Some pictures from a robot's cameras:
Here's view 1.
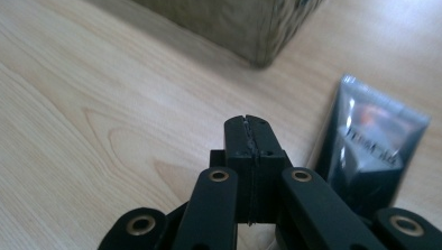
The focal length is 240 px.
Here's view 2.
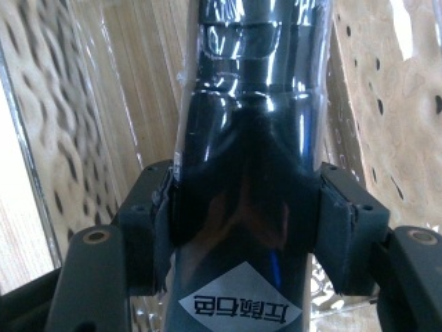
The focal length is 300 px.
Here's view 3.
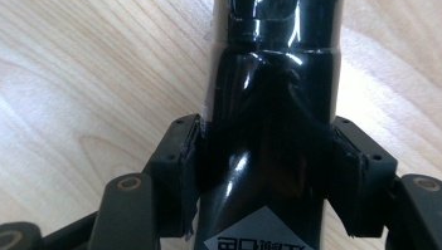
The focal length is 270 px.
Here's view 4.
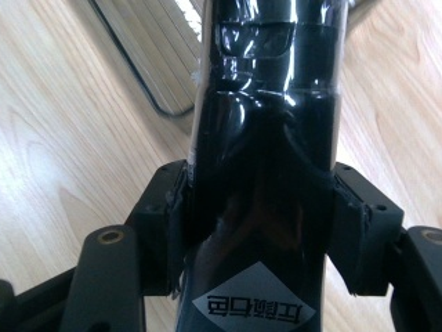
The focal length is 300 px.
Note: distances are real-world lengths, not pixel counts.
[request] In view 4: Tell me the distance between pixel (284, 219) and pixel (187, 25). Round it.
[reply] about 20 centimetres
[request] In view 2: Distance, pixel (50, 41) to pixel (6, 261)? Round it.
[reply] about 14 centimetres
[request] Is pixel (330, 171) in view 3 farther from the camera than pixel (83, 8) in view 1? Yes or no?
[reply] no
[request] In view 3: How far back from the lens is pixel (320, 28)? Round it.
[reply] about 7 centimetres
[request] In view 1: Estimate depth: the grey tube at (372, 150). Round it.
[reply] about 14 centimetres
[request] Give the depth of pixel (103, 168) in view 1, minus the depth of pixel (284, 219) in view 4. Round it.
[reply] 9 centimetres
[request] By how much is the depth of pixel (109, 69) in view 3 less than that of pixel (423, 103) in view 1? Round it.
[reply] 4 centimetres
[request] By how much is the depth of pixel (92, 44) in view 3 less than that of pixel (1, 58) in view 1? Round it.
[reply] 9 centimetres
